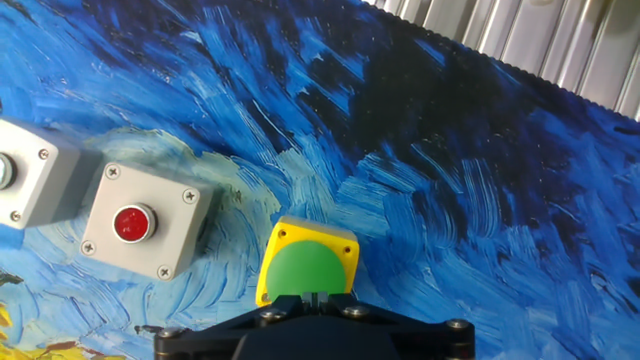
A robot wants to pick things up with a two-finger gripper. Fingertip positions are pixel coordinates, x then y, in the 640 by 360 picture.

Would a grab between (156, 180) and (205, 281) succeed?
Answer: No

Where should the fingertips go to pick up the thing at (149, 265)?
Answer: [[125, 271], [168, 167]]

